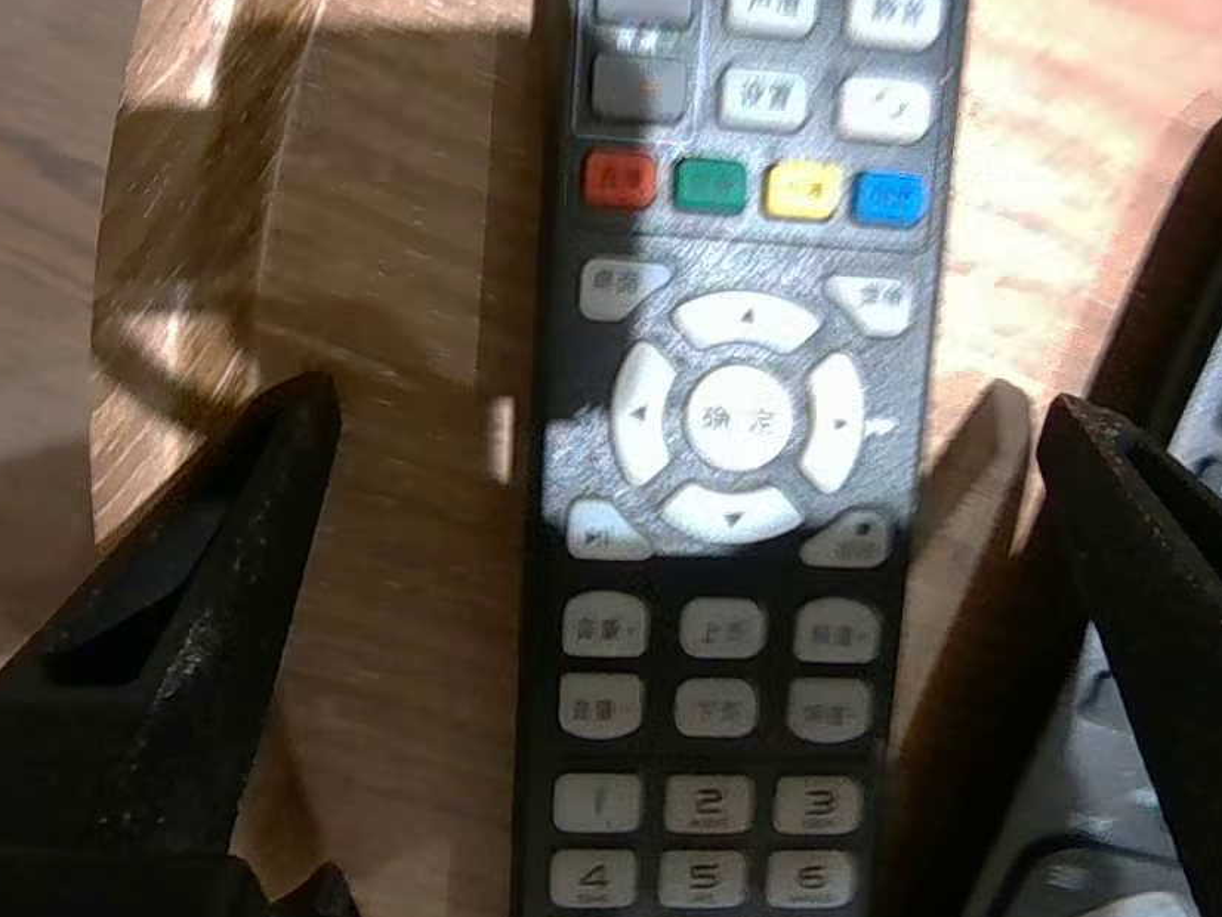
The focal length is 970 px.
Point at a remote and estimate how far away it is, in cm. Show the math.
Location: (756, 14)
Opposite edges: (532, 418), (921, 431)
Size in the image = √((921 - 532)² + (431 - 418)²) = 389 px
True size ≈ 4.7 cm
Depth = focal length × true size / size in the image = 970 × 4.7 / 389 = 11.7 cm
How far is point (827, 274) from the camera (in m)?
0.11
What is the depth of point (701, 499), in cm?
11.7
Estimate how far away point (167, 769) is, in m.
0.07
